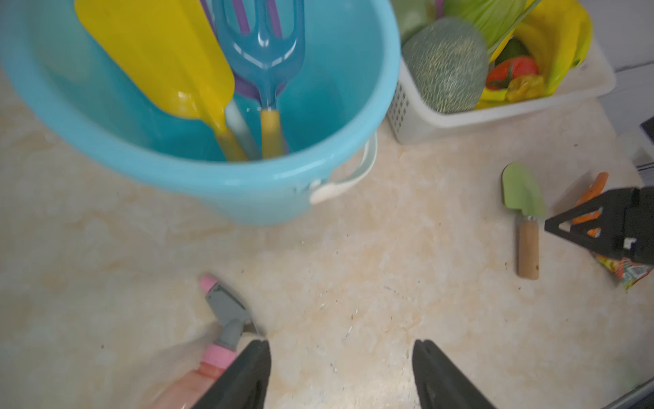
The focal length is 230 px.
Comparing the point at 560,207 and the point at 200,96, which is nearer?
the point at 200,96

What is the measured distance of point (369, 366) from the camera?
264mm

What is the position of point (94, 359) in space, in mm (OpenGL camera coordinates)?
(-229, -131, -218)

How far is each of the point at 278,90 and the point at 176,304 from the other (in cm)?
23.1

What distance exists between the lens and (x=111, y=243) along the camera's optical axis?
9.66 inches

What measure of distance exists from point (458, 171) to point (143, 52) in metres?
0.390

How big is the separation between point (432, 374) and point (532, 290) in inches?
14.65

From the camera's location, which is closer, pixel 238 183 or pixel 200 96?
pixel 238 183

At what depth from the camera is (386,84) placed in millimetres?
148

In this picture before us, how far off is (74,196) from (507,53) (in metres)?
0.632

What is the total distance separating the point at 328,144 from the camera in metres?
0.123

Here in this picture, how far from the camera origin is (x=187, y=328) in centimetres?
23.9

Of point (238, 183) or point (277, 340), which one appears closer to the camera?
point (238, 183)

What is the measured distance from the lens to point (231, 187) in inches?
4.36

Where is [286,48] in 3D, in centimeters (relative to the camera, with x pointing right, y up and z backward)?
(-3.8, 12.8, -18.9)

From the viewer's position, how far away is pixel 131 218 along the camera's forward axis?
25.5 centimetres

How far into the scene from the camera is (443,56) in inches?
9.76

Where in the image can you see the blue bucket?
[226, 197]

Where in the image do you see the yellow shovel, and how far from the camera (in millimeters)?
[155, 59], 158 millimeters
